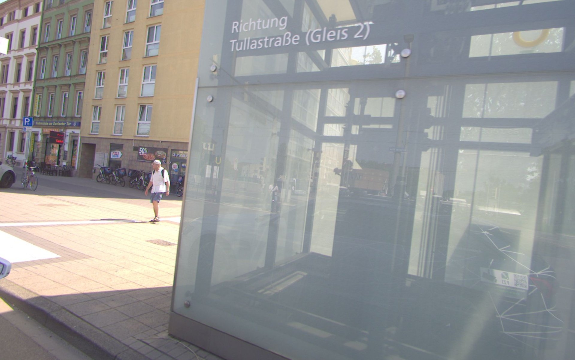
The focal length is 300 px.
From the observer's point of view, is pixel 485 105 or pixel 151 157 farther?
pixel 151 157

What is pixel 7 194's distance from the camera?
11.0 metres

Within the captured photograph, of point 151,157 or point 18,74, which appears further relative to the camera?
point 18,74

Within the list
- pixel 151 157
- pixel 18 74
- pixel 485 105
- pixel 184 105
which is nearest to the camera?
pixel 485 105

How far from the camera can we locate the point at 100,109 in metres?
23.0

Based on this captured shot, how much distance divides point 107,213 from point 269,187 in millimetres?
9294

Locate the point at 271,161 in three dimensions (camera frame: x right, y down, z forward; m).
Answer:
(-0.13, -0.19, 2.23)

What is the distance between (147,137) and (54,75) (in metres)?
15.8

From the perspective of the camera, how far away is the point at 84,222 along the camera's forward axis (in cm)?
745

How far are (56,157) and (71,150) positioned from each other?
8.71ft

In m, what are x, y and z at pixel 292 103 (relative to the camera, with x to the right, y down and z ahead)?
(0.02, -0.59, 2.14)

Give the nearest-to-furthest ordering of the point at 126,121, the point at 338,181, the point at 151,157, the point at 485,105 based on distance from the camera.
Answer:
the point at 485,105 → the point at 338,181 → the point at 151,157 → the point at 126,121

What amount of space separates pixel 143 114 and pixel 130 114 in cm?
91

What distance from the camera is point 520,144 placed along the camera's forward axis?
1.58m

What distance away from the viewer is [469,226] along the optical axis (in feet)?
5.45

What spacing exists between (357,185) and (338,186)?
0.42 feet

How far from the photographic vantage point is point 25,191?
1281 centimetres

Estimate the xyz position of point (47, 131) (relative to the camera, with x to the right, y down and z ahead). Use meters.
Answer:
(-21.80, -4.93, 26.68)

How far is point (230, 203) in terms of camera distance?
92.3 inches

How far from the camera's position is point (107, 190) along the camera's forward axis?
16763mm

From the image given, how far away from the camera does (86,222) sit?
7.46 meters

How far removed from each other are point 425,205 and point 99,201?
13476 mm

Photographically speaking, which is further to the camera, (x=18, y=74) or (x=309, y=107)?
(x=18, y=74)
